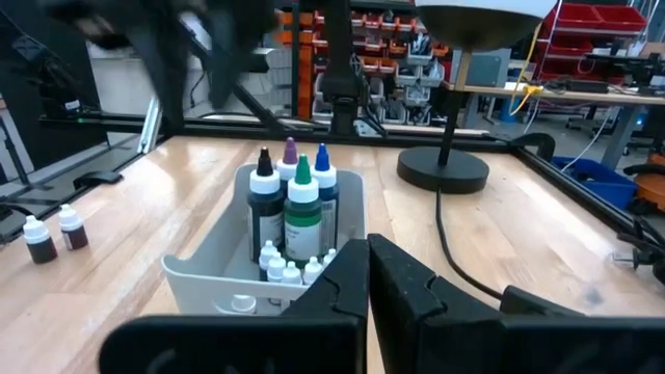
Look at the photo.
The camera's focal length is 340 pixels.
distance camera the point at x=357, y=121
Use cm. 74.5 cm
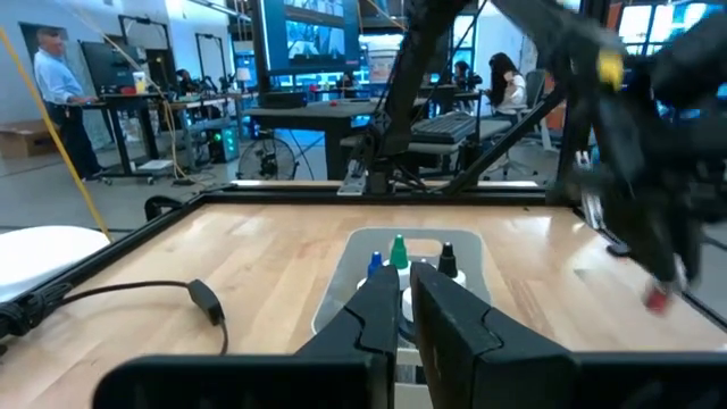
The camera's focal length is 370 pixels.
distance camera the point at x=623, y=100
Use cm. 35.1 cm
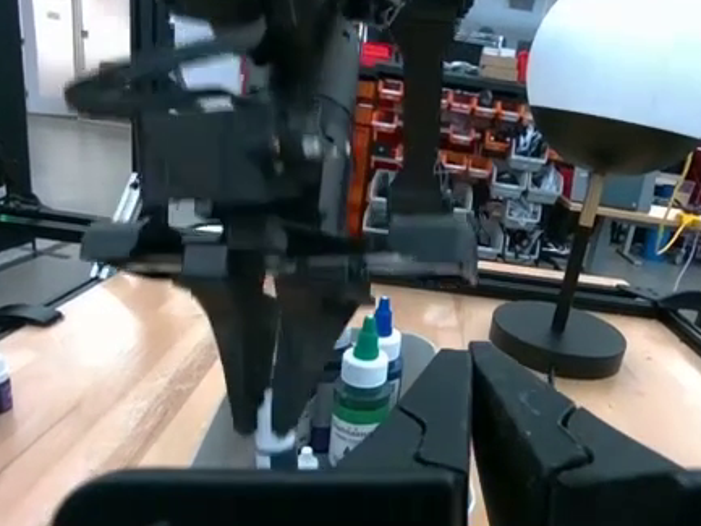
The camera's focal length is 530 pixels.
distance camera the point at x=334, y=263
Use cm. 22.7 cm
